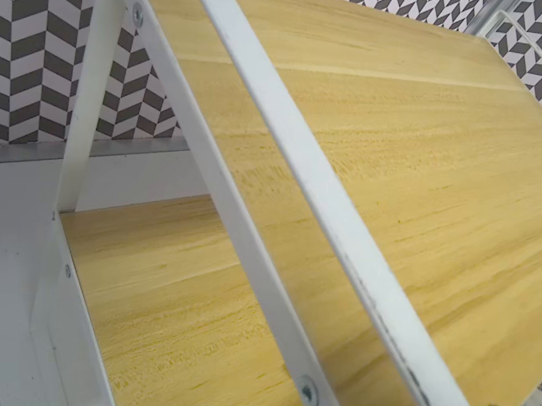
How far away from the viewer does the spot at 502,369 sit, in centimetres? A rough figure will do. Digits only.
14
How far away from the viewer does the spot at 193,325 sit, in centimetres? A rough figure will do. Digits only.
27
How far away from the viewer does the spot at 237,151 sit, in centimetres? A rough figure will do. Digits only.
12
How far away from the viewer does the spot at 79,306 sit, in centimetres? A rough figure will do. Digits only.
25
How far away from the viewer does the spot at 418,258 sit, in centimetres? A rough figure will do. Digits only.
14
How far away from the viewer does the spot at 192,115 sit, in centimetres? A rough figure will do. Digits only.
12
